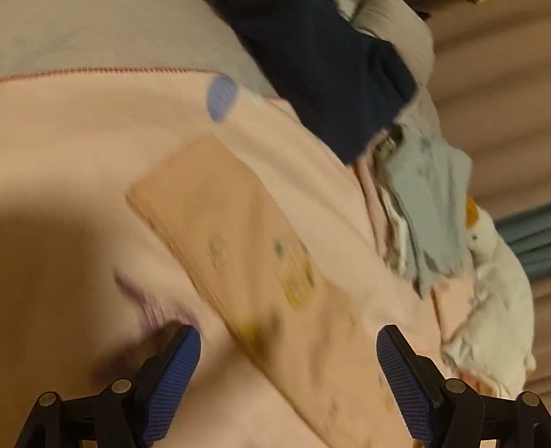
**Find the grey-blue garment and give the pixel.**
(432, 195)

**Distance of the point at (109, 363) from the lens, in inches? No need to be exact.**
3 inches

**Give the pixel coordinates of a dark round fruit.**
no dark round fruit visible

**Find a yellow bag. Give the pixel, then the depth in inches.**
no yellow bag in view

**How much distance separates the camera from the point at (265, 312), in inches? No need to be exact.**
6 inches

**how far is it the point at (100, 66) to the navy garment at (321, 57)
Give it in inches. No need to be exact.**
8 inches

